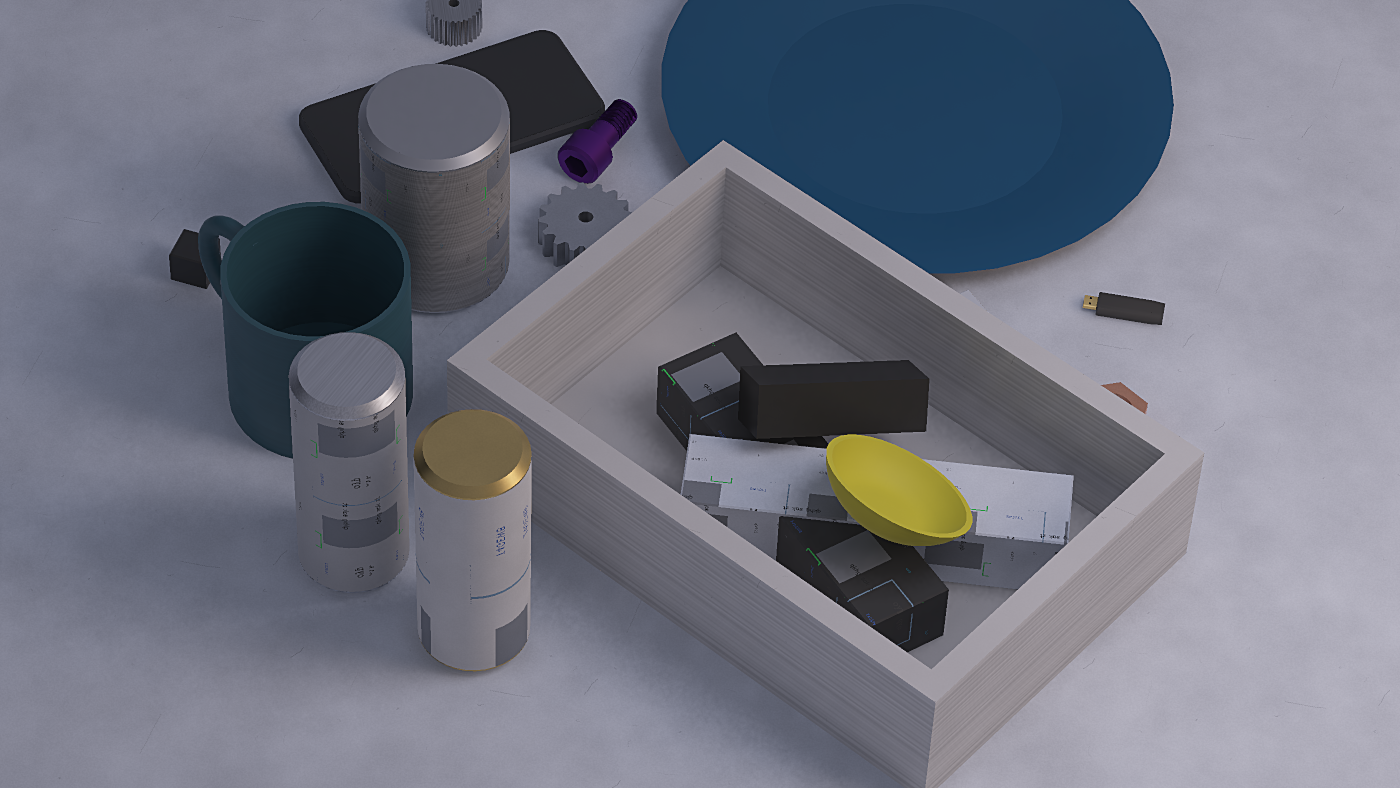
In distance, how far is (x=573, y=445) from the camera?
2084mm

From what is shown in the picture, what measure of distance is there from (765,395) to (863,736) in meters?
0.173

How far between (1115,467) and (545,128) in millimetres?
377

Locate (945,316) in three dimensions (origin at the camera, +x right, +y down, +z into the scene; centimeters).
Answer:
(11.8, -3.7, 215.1)

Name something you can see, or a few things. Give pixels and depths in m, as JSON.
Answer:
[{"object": "can", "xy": [440, 179], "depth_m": 2.159}, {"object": "mug", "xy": [302, 295], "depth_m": 2.208}]

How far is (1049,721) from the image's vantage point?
81.91 inches

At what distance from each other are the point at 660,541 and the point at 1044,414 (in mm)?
204

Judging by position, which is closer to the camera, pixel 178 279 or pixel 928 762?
pixel 928 762

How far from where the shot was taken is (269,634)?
209.9cm

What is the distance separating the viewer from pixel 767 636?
2.059 meters

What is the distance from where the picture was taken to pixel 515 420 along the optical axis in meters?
2.104

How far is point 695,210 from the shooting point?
2205 mm

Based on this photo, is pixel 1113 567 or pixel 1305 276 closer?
pixel 1113 567

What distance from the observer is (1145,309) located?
7.362 feet

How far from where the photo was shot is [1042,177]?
7.564 ft

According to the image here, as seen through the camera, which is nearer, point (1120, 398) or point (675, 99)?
point (1120, 398)

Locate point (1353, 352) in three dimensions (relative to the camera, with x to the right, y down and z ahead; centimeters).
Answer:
(32.8, -2.1, 224.0)

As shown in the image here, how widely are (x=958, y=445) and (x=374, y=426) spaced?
0.318 metres
